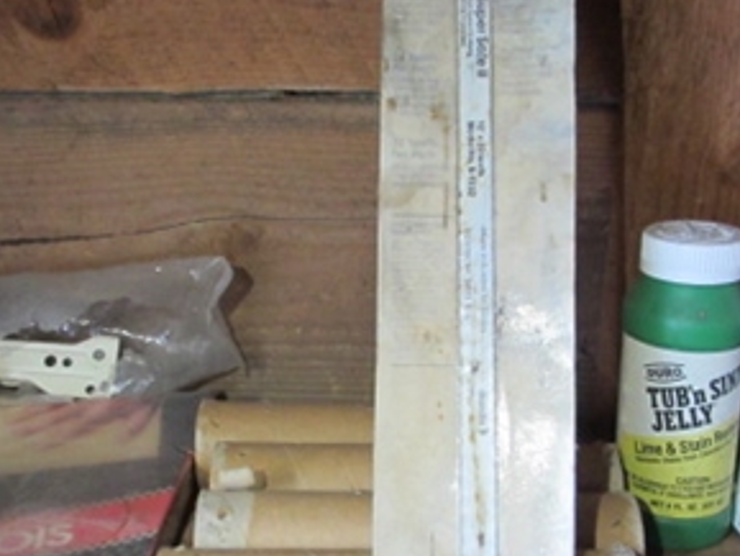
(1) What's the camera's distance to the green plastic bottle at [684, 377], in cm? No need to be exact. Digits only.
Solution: 61
